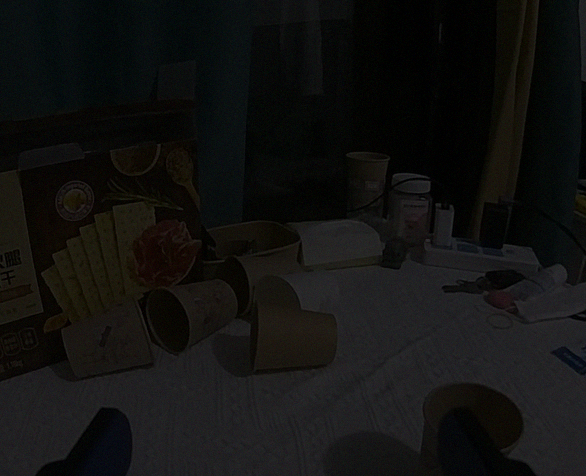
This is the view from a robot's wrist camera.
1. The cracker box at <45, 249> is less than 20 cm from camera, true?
No
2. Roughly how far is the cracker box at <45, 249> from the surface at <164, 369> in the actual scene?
They're about 17.0 cm apart.
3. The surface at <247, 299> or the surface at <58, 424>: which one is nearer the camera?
The surface at <58, 424> sits closer.
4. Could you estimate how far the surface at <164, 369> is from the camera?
Around 44.8 cm.
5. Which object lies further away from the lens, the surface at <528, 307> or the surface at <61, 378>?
That would be the surface at <528, 307>.
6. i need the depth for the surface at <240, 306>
That's 54.0 cm.
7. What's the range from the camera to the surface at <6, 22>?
It's 40.9 cm away.
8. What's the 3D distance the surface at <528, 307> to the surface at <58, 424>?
56.8 cm or so.
